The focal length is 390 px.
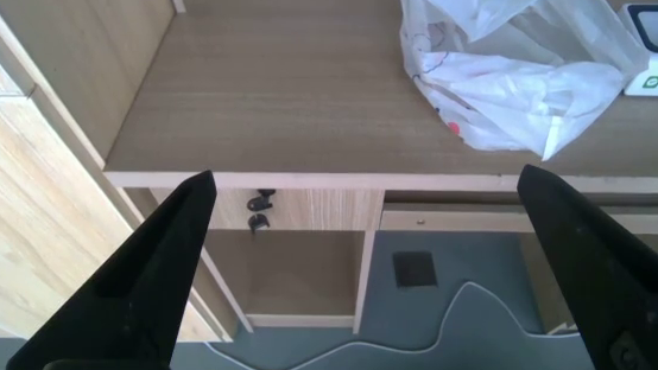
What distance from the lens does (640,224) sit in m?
0.532

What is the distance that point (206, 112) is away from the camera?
0.479 m

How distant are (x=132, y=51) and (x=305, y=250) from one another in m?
0.637

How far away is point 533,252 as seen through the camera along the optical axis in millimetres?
1072

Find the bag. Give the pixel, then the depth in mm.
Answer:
(519, 49), 540 mm

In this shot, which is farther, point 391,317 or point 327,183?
point 391,317

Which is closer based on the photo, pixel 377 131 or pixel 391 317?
pixel 377 131

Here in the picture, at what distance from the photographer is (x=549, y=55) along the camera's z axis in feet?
1.728

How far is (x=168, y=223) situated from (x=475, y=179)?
381 millimetres

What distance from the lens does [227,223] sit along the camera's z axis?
52.3cm

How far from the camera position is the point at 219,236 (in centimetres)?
69.3

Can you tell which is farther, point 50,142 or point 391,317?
point 391,317

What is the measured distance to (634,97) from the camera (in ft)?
1.652

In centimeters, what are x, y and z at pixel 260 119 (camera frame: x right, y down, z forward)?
(-8.3, -7.9, 47.3)

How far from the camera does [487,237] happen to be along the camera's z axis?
3.852 feet

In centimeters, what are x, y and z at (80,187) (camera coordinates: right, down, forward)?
(-28.1, 0.4, 43.6)

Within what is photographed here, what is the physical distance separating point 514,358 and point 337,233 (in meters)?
0.552

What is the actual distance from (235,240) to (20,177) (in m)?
0.429
